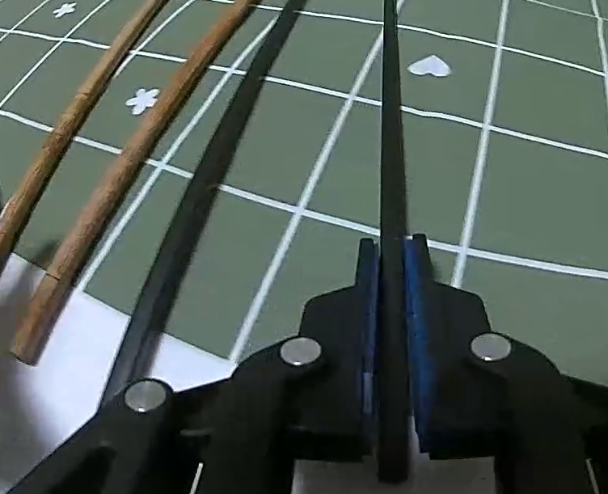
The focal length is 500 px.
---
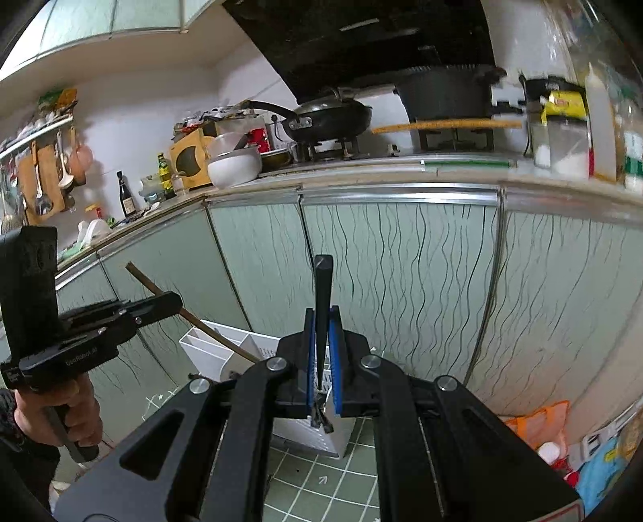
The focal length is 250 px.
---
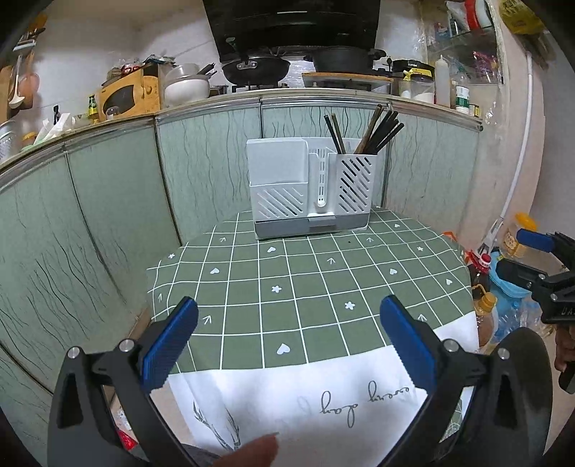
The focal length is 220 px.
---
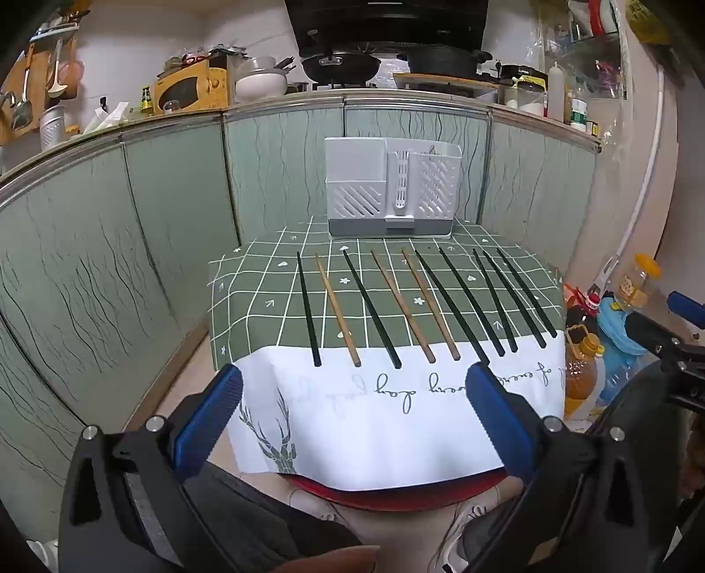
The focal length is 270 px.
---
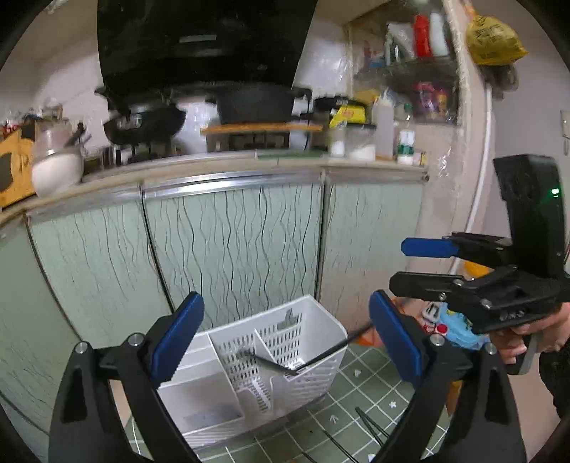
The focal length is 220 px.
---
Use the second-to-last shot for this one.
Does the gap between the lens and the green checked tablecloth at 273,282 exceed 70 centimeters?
no
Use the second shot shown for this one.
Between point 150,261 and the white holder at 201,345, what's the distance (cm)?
approximately 56.8 centimeters
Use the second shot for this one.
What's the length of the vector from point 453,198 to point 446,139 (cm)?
approximately 36.1 centimeters
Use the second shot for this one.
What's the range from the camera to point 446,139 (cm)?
approximately 60.8 centimeters
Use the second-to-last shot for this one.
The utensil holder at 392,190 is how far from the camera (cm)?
approximately 45.0 centimeters
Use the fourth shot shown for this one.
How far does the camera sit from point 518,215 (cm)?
approximately 76.0 centimeters
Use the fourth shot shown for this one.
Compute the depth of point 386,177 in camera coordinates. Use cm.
approximately 43.6 centimeters
